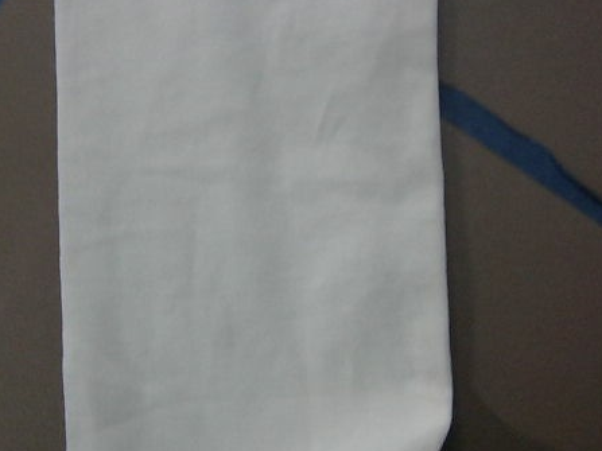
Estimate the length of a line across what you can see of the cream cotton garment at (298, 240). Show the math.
Physical span ≈ 12.5 cm
Edge pixels: (61, 244), (442, 238)
Apparent span = sqrt((442 - 61)^2 + (244 - 238)^2) = 381 px
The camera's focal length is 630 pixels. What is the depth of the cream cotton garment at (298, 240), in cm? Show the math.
Distance from the camera = focal length * physical span / apparent span = 630 * 12.5 / 381 = 20.7 cm
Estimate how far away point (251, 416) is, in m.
0.19
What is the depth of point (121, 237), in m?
0.21
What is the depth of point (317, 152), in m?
0.20
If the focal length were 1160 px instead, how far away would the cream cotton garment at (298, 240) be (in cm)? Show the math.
Distance from the camera = focal length * physical span / apparent span = 1160 * 12.5 / 381 = 38.1 cm
